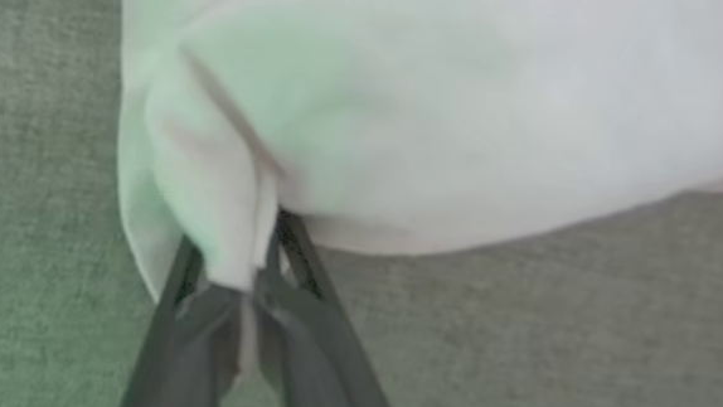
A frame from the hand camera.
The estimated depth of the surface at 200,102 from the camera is 91 millimeters.
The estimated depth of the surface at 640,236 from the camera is 126 millimeters.
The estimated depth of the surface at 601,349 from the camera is 131 millimeters.
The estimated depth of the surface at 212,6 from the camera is 92 millimeters.
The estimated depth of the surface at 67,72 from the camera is 92 millimeters.
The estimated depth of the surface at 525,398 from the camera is 131 millimeters.
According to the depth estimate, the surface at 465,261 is 119 millimeters from the camera.
